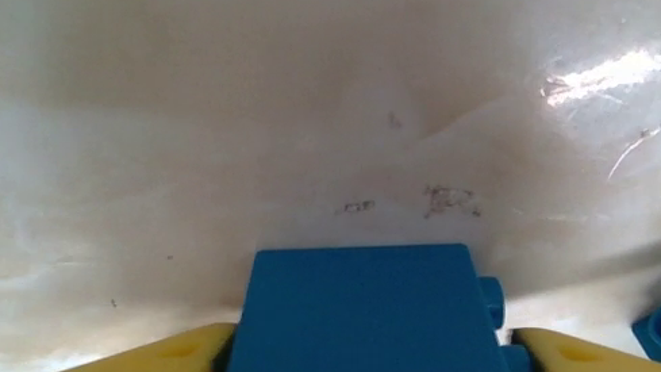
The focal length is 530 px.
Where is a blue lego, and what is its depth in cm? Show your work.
Location: (371, 369)
Opposite edges: (230, 361), (530, 361)
Size in pixels = 530 - 230 = 300 px
Real size ≈ 4.4 cm
Distance = focal length × real size / size in pixels = 530 × 4.4 / 300 = 7.8 cm
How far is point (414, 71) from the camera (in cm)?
8.2
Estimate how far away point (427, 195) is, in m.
0.09
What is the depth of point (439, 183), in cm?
9.1
